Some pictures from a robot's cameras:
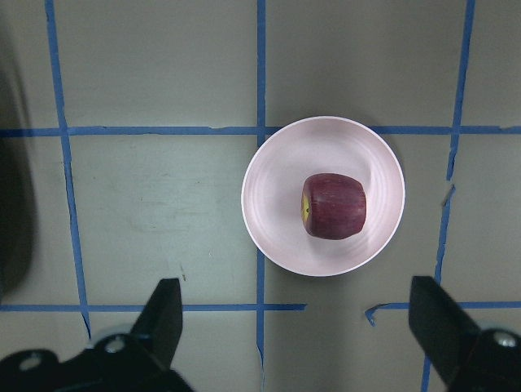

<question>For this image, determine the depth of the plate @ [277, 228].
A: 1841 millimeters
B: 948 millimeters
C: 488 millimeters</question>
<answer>C</answer>
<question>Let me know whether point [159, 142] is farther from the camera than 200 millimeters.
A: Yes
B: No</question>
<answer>A</answer>
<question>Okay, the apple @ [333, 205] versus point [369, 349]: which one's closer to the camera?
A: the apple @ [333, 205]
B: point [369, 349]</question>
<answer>A</answer>
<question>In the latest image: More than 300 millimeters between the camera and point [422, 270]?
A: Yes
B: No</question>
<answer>A</answer>
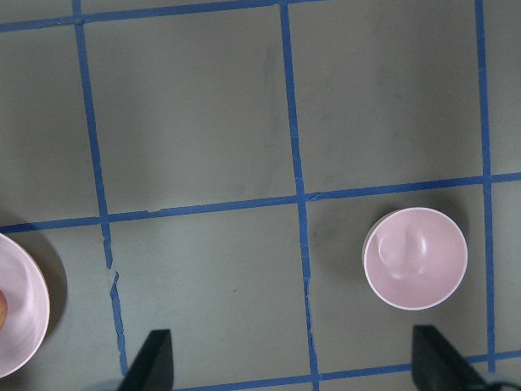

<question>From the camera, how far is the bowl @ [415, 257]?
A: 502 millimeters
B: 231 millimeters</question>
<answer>A</answer>
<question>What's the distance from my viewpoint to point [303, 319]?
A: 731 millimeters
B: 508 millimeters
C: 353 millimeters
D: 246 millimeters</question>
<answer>B</answer>
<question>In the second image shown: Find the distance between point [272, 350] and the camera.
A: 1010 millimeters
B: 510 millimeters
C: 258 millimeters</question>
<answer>B</answer>
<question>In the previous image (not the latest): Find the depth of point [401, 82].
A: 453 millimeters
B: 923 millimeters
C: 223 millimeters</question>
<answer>A</answer>
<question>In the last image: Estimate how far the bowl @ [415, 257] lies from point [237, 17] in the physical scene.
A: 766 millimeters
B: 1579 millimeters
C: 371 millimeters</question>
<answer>C</answer>
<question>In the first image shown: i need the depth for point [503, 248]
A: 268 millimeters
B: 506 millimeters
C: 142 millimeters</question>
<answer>B</answer>
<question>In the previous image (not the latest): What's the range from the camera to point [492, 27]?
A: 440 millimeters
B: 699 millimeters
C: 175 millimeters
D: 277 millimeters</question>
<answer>A</answer>
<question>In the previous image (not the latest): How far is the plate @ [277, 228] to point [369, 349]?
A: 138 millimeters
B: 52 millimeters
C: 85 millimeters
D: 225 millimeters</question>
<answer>D</answer>
